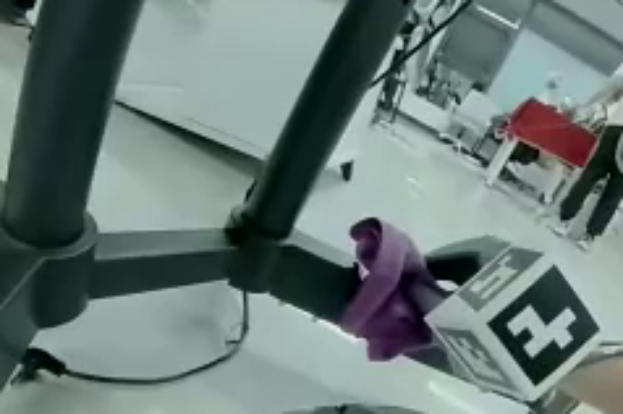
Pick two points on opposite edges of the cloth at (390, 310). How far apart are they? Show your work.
Actual size ≈ 12.6 cm
Endpoints: (384, 359), (400, 231)
Size in the image = √((400 - 384)² + (359 - 231)²) = 129 px
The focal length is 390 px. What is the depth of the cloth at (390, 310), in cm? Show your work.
Depth = focal length · actual size / size in the image = 390 · 12.6 / 129 = 38.1 cm
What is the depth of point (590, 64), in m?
4.92
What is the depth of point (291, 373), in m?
0.41
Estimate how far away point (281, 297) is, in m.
0.38
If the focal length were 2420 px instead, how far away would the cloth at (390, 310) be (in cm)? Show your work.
Depth = focal length · actual size / size in the image = 2420 · 12.6 / 129 = 236.4 cm
